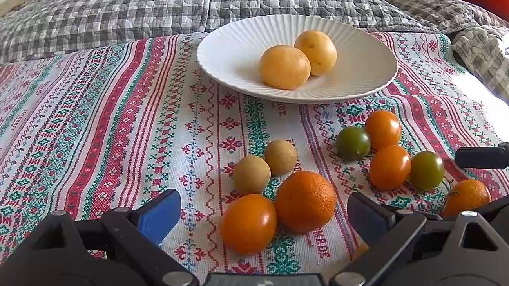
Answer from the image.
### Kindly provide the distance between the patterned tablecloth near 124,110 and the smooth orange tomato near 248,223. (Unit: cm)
18.0 centimeters.

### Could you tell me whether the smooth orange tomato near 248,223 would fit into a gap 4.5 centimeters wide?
Yes.

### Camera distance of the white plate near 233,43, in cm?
33.2 centimeters.

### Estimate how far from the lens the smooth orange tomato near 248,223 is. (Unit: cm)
15.5 centimeters.

